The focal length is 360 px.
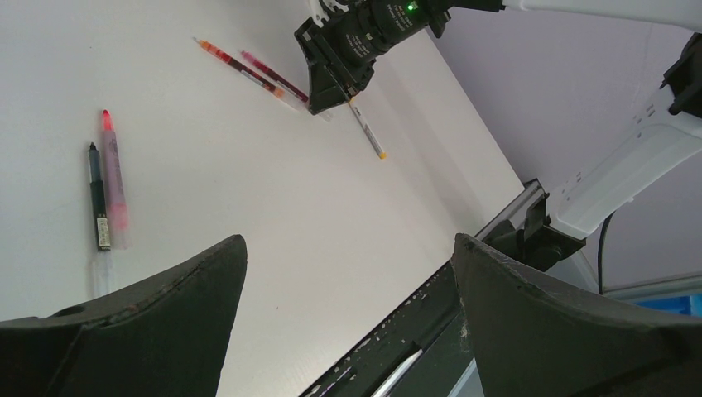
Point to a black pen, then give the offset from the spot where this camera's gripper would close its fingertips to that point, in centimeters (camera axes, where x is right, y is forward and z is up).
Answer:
(98, 198), offset (-22.0, 15.7, 1.9)

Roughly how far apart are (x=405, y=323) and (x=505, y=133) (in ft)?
1.85

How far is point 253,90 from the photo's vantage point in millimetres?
458

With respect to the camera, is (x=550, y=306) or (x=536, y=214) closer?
(x=550, y=306)

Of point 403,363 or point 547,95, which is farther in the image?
point 547,95

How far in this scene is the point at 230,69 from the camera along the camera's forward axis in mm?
450

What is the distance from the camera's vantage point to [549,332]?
0.250ft

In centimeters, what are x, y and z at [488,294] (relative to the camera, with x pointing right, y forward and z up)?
(4.2, 10.9, -2.9)

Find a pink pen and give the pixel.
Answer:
(114, 178)

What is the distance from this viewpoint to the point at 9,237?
27.0 centimetres

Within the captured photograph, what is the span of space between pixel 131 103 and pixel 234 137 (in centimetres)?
10.7

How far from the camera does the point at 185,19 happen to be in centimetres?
44.1

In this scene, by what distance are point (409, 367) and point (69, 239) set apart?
14.56 inches

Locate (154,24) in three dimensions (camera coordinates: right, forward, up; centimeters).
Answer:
(-23.3, 41.4, 20.7)

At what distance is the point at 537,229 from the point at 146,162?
483 millimetres

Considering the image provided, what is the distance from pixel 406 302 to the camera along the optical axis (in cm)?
46.4

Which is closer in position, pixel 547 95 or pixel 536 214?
pixel 536 214

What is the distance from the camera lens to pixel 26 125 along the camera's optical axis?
0.30m

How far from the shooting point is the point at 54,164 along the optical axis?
30.4 cm
